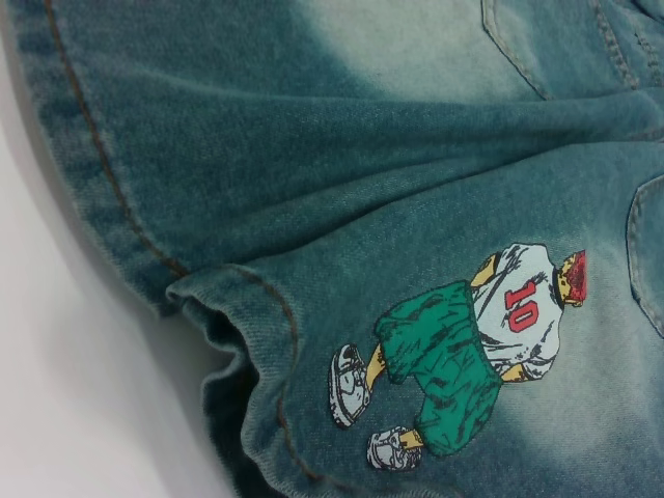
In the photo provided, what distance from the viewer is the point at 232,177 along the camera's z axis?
0.21 m

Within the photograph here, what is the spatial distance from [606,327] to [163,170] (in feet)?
0.72

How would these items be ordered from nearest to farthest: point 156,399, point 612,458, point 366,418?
point 156,399 → point 366,418 → point 612,458

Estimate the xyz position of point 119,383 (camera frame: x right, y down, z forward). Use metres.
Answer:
(-0.056, 0.036, 0.174)

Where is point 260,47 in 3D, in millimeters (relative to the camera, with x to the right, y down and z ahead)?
(-25, -79, 244)

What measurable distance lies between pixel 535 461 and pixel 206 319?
0.15 metres

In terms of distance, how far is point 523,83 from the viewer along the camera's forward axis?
13.47 inches

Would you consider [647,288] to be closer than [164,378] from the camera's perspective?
No

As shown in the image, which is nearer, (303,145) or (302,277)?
(302,277)

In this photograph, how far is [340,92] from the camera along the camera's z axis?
0.857ft

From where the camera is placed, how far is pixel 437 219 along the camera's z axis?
234 millimetres

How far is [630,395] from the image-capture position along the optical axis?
0.29 meters

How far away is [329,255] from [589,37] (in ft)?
0.99

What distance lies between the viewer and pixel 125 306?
0.18m

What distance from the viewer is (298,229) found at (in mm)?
205

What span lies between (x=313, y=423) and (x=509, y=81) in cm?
22.6

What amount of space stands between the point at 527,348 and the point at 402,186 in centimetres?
8.9

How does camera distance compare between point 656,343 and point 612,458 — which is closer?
point 612,458

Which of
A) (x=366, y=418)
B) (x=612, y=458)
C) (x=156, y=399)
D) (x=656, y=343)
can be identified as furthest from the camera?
(x=656, y=343)

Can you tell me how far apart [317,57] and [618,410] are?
20.2 cm

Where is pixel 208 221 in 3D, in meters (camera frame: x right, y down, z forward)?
(-0.037, -0.010, 0.198)

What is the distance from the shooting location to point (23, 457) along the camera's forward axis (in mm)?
156

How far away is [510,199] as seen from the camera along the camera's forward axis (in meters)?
0.27
